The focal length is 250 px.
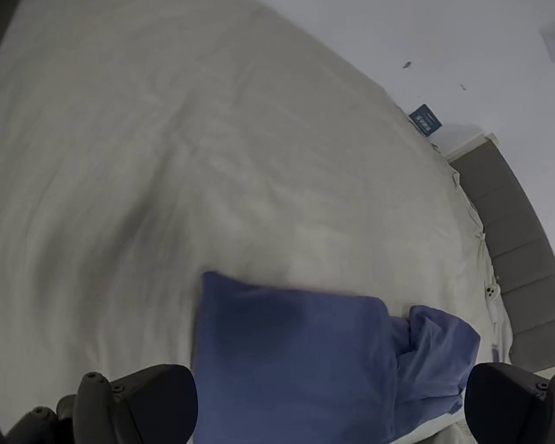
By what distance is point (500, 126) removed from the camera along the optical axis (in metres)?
0.90

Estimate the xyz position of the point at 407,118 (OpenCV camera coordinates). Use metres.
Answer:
(0.567, -0.493, 0.962)

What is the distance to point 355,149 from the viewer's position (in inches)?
17.17

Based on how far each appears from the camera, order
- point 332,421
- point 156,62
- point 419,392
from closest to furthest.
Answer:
1. point 332,421
2. point 419,392
3. point 156,62

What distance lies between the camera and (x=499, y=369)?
46 mm

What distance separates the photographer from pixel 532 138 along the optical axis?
86.1 cm

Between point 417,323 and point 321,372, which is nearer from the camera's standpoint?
point 321,372

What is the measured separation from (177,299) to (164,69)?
264 mm

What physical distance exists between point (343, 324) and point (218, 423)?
0.15 m

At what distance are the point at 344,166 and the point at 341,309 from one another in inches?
9.32

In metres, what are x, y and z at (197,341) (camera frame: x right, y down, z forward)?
(-0.062, 0.083, 0.161)

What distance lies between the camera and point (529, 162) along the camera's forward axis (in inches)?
38.74

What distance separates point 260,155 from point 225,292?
162mm

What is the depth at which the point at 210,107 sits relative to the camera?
0.885ft

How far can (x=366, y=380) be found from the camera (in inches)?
8.11

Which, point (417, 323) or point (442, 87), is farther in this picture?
point (442, 87)

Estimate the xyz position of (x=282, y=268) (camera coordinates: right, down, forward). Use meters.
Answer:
(0.004, 0.044, 0.234)

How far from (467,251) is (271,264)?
0.69 metres

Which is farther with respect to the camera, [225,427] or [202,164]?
[202,164]

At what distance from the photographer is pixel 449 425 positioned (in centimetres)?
26.8

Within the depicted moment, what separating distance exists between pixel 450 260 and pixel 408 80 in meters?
0.86

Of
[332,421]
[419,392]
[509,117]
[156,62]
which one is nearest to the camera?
[332,421]

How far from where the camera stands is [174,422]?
6.0 centimetres
